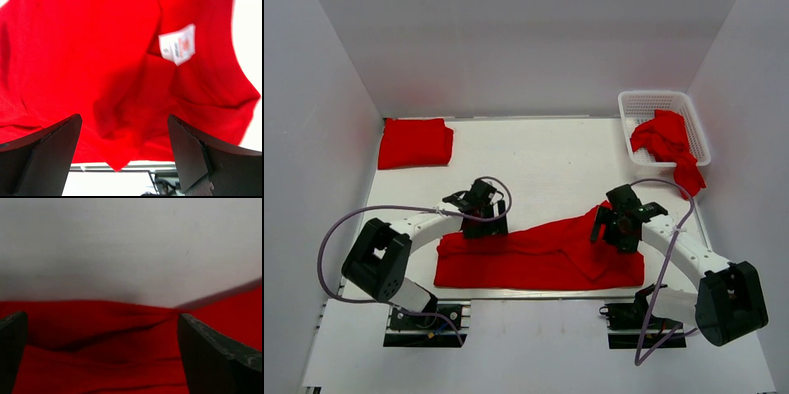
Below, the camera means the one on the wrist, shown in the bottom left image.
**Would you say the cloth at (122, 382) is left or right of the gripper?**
Right

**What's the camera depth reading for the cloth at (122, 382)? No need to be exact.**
21 cm

